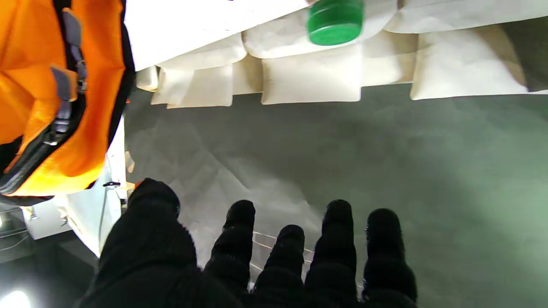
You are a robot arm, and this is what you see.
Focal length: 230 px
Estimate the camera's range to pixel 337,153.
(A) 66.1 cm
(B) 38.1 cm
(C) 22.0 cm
A
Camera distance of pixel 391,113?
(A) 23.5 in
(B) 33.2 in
A
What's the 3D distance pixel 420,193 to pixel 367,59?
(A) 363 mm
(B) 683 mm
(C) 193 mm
A
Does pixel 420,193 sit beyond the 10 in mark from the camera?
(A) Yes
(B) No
A
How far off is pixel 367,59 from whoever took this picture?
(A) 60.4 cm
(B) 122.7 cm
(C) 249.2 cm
A
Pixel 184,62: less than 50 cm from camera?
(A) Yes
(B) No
B
